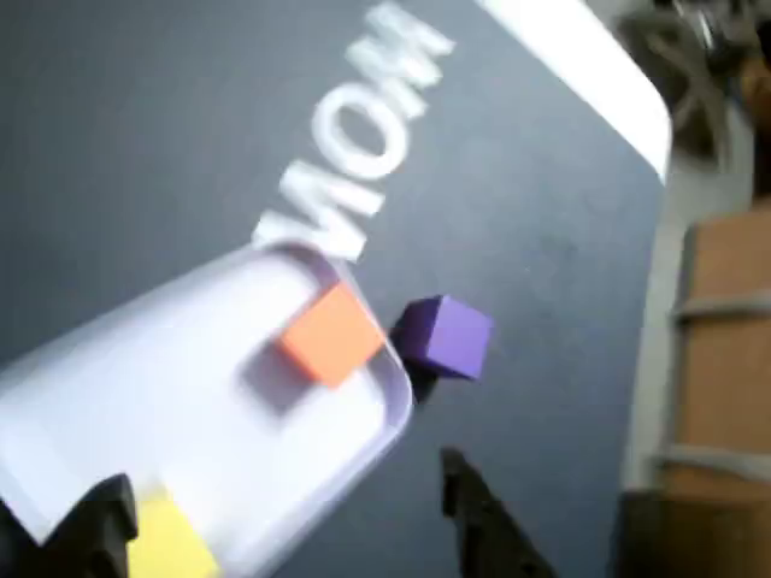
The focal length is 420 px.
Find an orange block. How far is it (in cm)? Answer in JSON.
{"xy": [329, 336], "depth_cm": 13.2}
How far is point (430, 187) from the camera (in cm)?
17.8
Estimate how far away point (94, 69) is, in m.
0.124
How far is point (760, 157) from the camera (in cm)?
167.1
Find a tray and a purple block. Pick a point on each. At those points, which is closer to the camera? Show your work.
Tray: pixel (145, 375), depth ≈ 12.3 cm
Purple block: pixel (443, 336), depth ≈ 15.1 cm
Compare the depths: 12.3 < 15.1
Answer: tray
